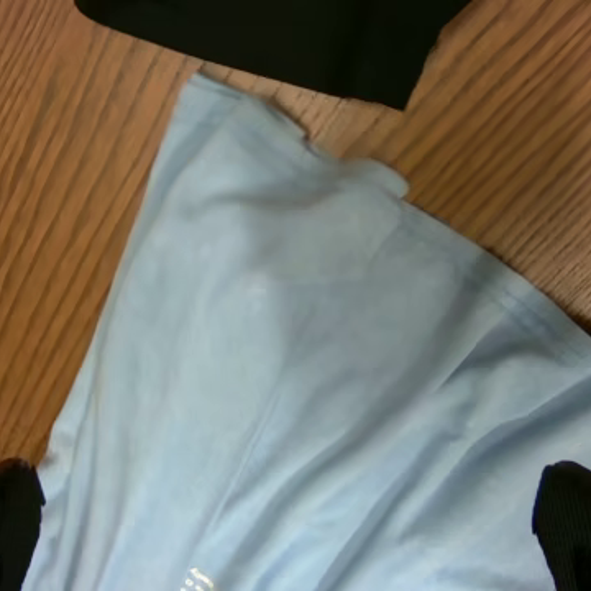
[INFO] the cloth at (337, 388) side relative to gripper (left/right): right
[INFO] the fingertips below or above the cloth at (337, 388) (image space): below
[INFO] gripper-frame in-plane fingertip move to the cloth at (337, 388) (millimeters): 24 right; 82 down
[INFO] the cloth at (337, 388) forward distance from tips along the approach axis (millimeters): 150
